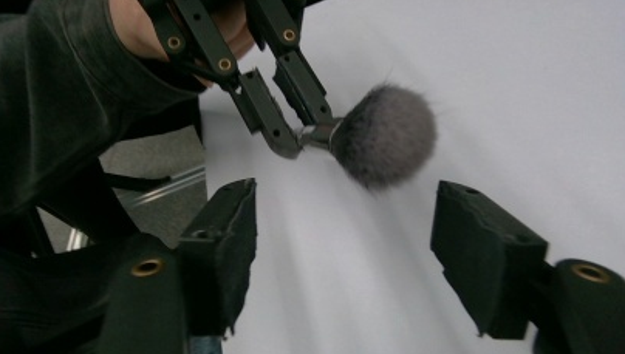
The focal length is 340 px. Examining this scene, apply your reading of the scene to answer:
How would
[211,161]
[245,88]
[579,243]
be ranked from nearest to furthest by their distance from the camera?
1. [245,88]
2. [579,243]
3. [211,161]

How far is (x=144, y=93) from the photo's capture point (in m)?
0.24

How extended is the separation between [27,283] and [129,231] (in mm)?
177

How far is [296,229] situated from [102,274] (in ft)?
0.79

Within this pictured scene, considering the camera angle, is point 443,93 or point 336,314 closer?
point 336,314

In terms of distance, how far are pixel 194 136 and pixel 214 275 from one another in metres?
1.49

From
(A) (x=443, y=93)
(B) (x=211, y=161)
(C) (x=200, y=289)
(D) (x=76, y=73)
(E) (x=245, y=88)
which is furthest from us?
(B) (x=211, y=161)

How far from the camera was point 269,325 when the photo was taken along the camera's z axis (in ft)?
0.69

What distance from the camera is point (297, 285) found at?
22.1 cm

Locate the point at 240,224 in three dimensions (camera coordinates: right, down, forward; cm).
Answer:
(-1.8, 1.2, 8.2)

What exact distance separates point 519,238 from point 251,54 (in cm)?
39.6

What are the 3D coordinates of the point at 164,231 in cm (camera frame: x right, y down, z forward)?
(-52.1, 19.1, 118.3)

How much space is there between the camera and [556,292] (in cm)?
6.3

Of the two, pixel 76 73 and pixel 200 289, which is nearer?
pixel 200 289

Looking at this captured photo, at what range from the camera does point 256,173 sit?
0.971ft

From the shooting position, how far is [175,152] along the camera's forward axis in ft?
4.71

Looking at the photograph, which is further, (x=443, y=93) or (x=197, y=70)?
(x=443, y=93)

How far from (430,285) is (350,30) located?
31.4 cm

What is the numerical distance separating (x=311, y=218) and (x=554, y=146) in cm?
17.6

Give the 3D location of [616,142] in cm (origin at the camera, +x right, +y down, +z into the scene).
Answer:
(19.8, -2.2, 21.8)

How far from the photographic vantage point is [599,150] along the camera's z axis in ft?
0.72

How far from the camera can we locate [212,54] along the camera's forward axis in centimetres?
14.4

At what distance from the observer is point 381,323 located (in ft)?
0.63
